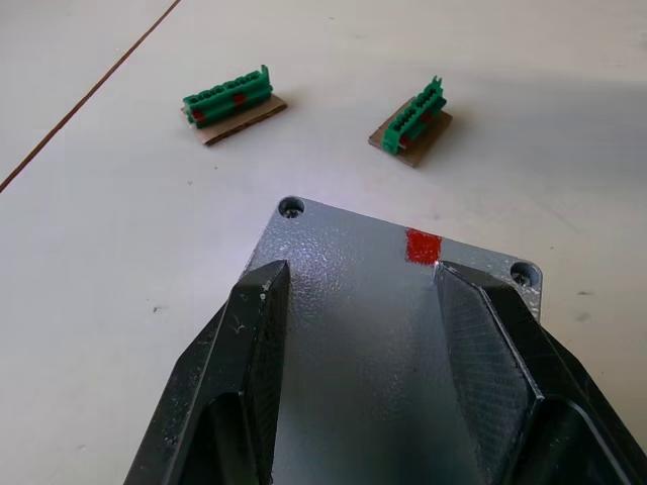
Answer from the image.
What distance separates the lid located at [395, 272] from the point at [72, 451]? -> 5 in
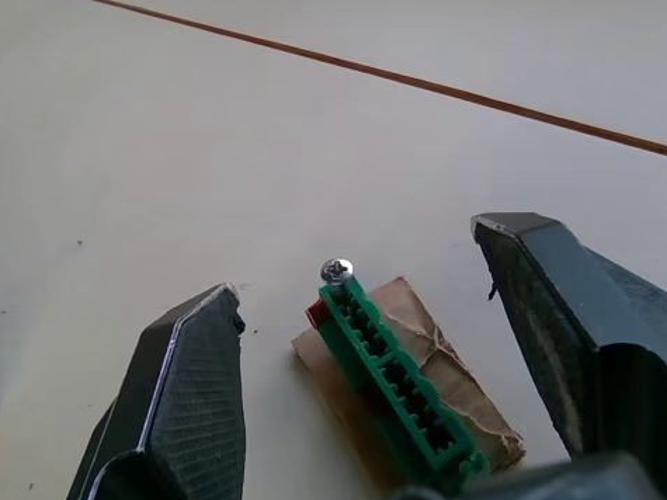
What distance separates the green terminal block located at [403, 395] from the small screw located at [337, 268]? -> 1 in
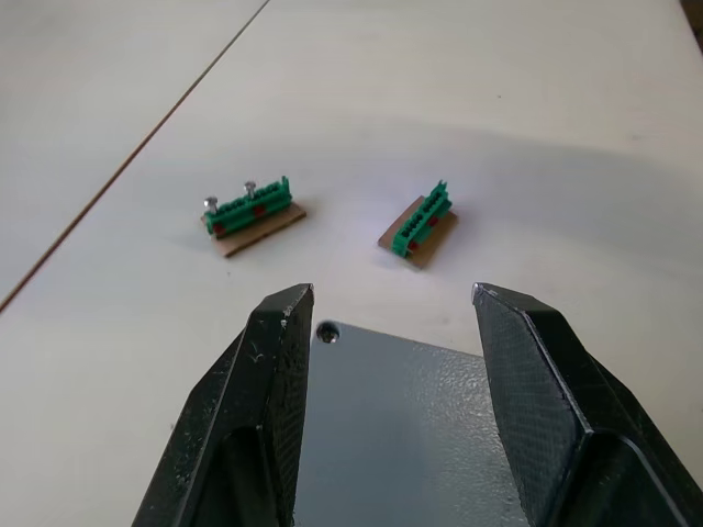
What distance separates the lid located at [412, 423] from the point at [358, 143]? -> 8 in
